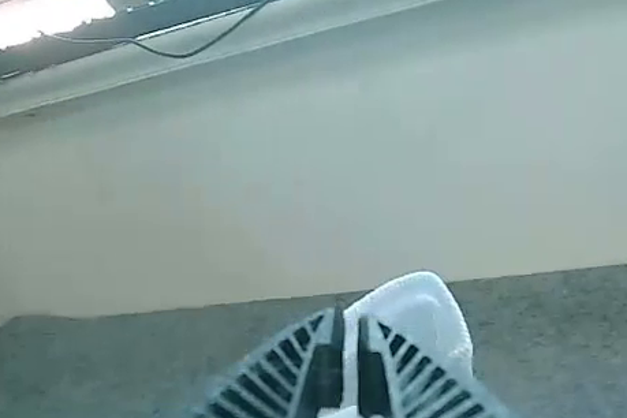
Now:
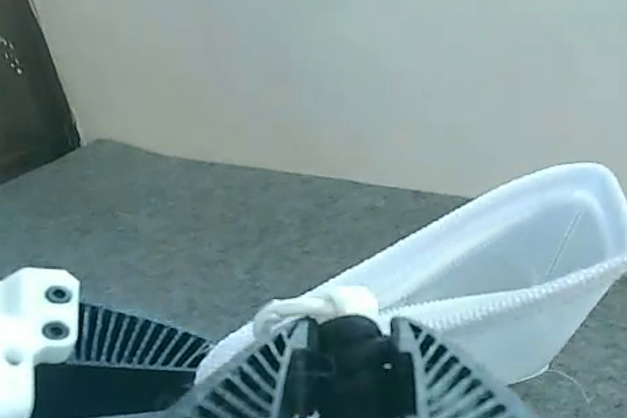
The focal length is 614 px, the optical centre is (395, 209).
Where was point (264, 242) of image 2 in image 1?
[197, 381]
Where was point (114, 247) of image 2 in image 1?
out of view
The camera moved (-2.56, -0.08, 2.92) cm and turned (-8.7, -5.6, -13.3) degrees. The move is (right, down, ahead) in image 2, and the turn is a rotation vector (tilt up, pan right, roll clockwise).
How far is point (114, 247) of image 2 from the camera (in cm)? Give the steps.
Same point in image 1: out of view, so can't triangulate
Estimated depth ≈ 61.4 cm
